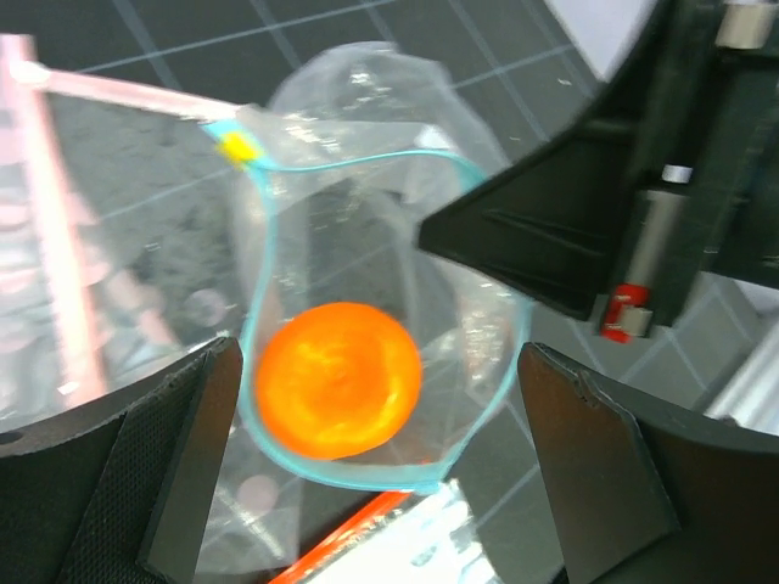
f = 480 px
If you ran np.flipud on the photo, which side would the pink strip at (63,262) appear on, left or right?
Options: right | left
left
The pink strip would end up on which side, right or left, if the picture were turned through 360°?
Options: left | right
left
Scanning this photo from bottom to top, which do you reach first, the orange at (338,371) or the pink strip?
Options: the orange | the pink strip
the orange
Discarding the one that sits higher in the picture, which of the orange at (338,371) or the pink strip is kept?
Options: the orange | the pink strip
the orange
